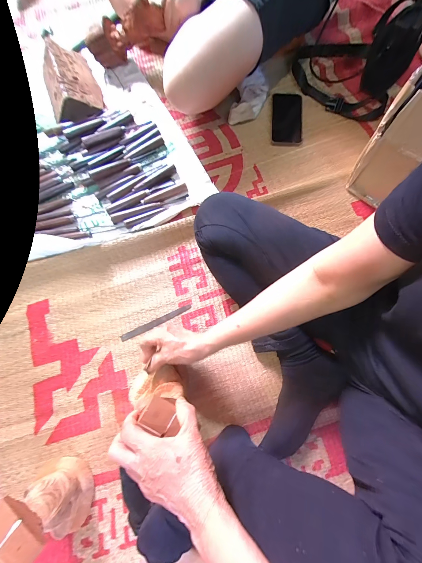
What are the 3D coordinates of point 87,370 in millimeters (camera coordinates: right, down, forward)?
(-255, 184, 490)

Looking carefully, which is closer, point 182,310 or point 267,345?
point 267,345

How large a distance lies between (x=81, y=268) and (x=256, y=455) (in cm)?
48.8

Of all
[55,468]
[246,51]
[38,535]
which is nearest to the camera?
[38,535]

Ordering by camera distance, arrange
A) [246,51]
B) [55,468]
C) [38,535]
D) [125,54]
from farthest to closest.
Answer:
[125,54], [246,51], [55,468], [38,535]

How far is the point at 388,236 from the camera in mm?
211

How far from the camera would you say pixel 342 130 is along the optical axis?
0.598 m

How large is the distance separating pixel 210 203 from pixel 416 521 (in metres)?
0.432

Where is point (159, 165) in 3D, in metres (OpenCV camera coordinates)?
(-0.129, -0.287, 0.589)

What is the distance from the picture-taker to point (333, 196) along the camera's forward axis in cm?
56.3

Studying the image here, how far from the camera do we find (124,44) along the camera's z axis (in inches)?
23.32

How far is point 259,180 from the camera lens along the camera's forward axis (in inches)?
22.82

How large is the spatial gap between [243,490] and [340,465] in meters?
0.256

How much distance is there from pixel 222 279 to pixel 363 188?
384mm

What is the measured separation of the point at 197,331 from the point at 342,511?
0.353 meters

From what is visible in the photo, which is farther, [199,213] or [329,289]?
[199,213]

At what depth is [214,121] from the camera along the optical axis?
2.000 ft

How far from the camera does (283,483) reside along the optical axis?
241mm

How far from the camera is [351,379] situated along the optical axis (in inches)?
14.54

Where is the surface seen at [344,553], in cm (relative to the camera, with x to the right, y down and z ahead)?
(9.0, 18.3, 15.9)

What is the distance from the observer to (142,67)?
646 mm

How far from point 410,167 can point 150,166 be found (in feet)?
1.785

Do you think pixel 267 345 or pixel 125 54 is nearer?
pixel 267 345
